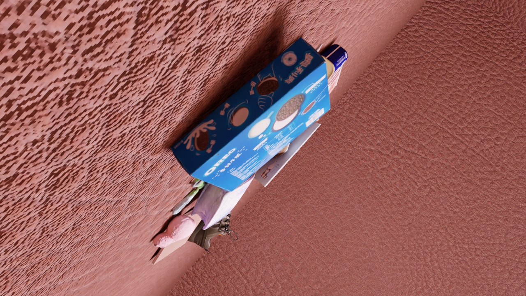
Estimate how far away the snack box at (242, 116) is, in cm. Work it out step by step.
Edge pixels: (188, 174), (324, 58)
Physical size: about 27.8 cm
Size in pixels = sqrt((324 - 188)^2 + (174 - 58)^2) = 179 px
Focal length: about 380 px
Distance from the camera = focal length * physical size / size in pixels = 380 * 27.8 / 179 = 59.0 cm
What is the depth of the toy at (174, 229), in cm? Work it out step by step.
Edge pixels: (152, 241), (195, 222)
Physical size: about 11.2 cm
Size in pixels = sqrt((195 - 152)^2 + (241 - 222)^2) = 47 px
Distance from the camera = focal length * physical size / size in pixels = 380 * 11.2 / 47 = 90.6 cm
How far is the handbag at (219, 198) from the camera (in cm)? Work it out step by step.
Edge pixels: (253, 174), (203, 228)
Physical size: about 18.0 cm
Size in pixels = sqrt((253 - 203)^2 + (228 - 174)^2) = 74 px
Distance from the camera = focal length * physical size / size in pixels = 380 * 18.0 / 74 = 92.4 cm
